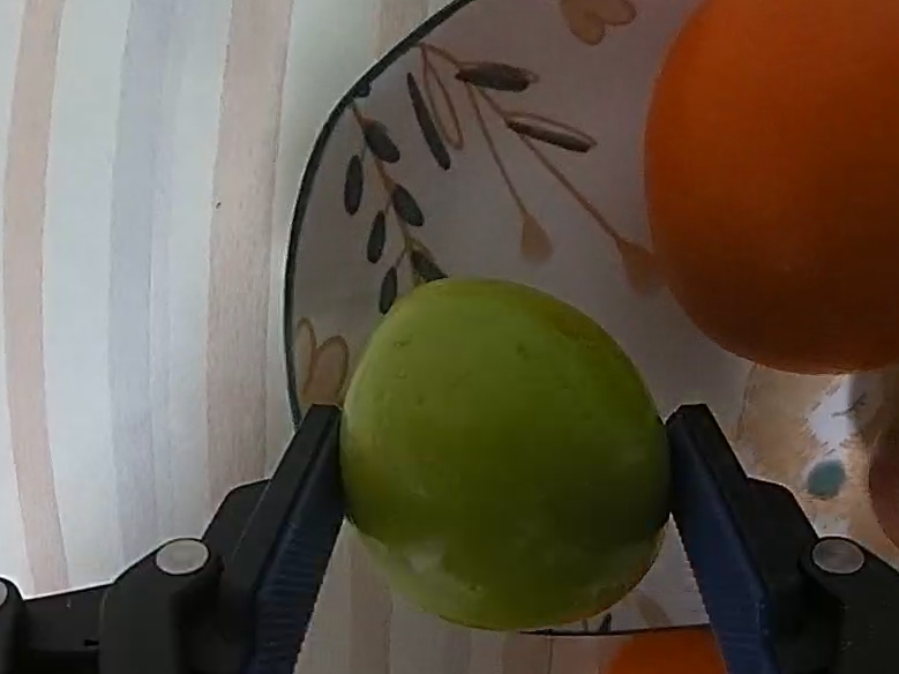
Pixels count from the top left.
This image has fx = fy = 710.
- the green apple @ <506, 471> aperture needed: 4.9 cm
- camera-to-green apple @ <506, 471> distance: 9.1 cm
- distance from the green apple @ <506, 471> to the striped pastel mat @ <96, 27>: 15.2 cm
